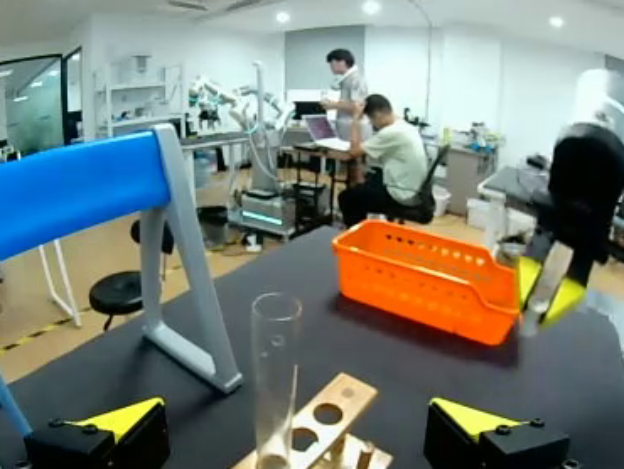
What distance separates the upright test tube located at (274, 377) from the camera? Approx. 146 millimeters.
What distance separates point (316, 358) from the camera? Approx. 414 millimeters.
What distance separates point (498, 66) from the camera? Approx. 4058 millimeters.
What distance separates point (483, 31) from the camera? Approx. 3988 millimeters.
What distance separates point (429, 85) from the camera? Approx. 4885 millimeters.
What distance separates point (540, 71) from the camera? Approx. 3822 millimeters.
